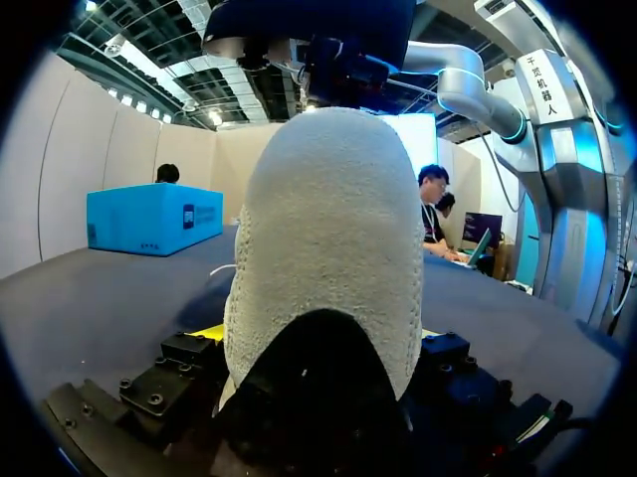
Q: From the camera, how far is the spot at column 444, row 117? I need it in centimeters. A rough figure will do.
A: Approx. 299 cm
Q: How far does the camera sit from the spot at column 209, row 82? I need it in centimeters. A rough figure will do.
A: Approx. 331 cm
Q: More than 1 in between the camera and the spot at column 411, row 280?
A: Yep
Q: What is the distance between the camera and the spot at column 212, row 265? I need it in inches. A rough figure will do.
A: Approx. 12 in
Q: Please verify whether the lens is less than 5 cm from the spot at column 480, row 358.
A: Nope
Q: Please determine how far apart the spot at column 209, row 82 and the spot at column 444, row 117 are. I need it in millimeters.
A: Approx. 5109 mm
